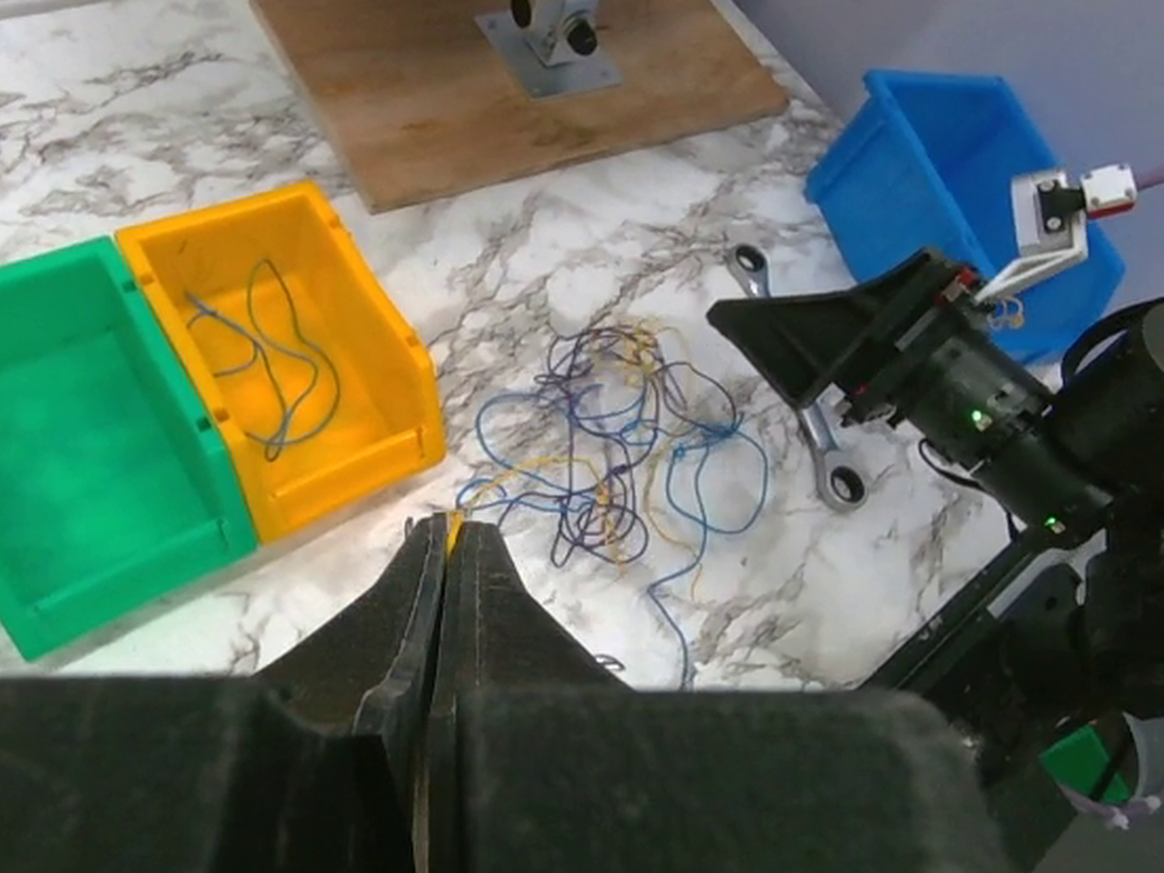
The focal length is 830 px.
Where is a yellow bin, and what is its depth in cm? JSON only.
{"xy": [308, 370], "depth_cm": 52.2}
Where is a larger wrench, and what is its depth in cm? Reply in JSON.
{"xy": [842, 490], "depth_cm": 59.8}
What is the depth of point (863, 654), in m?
0.548
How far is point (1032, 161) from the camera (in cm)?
67.9
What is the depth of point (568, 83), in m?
0.691
